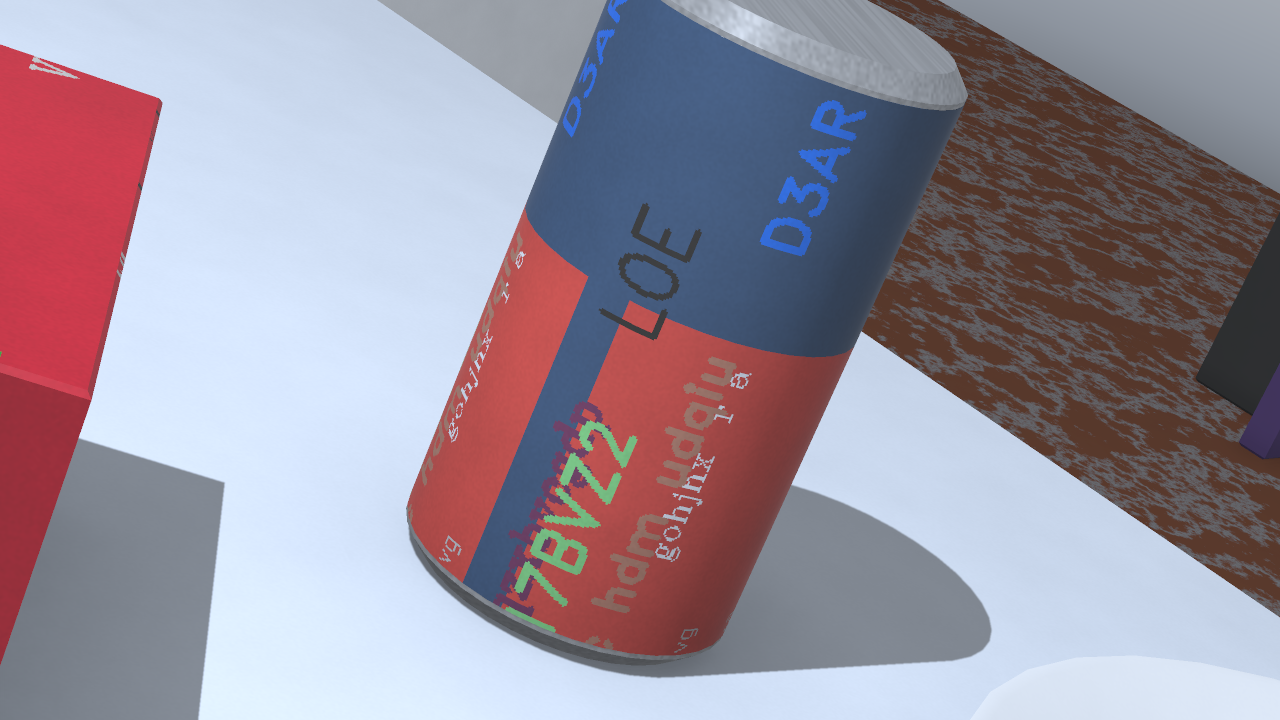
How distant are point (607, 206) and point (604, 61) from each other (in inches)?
1.01

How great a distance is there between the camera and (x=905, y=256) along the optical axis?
3592mm

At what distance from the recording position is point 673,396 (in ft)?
1.44

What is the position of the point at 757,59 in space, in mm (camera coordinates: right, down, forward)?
(20, -50, 420)

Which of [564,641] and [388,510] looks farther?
[388,510]

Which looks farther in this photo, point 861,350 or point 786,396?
point 861,350

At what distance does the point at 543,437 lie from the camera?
44.8 cm

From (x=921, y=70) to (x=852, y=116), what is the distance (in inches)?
0.71

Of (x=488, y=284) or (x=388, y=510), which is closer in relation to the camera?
(x=388, y=510)

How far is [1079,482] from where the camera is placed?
66.3cm

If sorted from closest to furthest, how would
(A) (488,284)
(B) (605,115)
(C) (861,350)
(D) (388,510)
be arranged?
(B) (605,115) → (D) (388,510) → (A) (488,284) → (C) (861,350)

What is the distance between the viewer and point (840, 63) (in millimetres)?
422

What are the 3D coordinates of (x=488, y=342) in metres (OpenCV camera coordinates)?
(-0.028, -0.003, 0.459)

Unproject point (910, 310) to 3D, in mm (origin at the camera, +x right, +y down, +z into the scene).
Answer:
(360, -66, 3357)

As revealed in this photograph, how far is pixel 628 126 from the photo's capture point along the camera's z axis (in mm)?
433

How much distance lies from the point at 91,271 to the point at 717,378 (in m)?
0.14

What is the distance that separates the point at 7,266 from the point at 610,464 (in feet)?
0.47

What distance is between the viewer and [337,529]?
472 millimetres

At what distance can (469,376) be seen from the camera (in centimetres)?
46.4

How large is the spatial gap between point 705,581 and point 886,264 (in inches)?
2.62

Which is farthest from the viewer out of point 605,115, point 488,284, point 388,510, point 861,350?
point 861,350

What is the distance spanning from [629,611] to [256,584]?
0.07m

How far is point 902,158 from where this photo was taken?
0.43m
